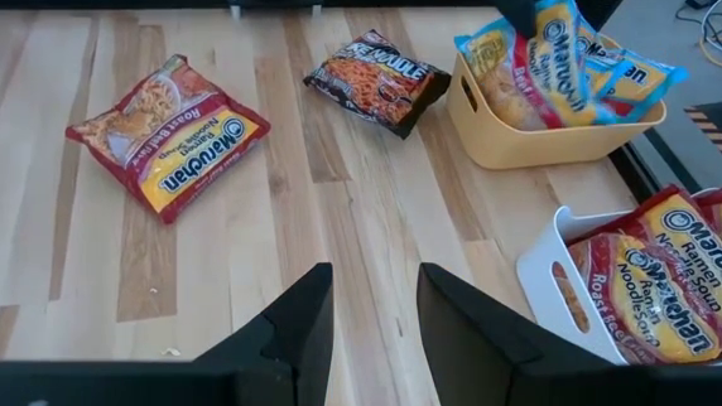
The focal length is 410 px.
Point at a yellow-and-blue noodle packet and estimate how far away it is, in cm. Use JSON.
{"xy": [528, 71], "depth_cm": 38.6}
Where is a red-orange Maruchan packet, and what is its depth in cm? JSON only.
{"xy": [177, 131], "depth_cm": 38.1}
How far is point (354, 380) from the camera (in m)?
0.33
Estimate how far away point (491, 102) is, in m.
0.40
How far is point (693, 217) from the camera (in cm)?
34.2
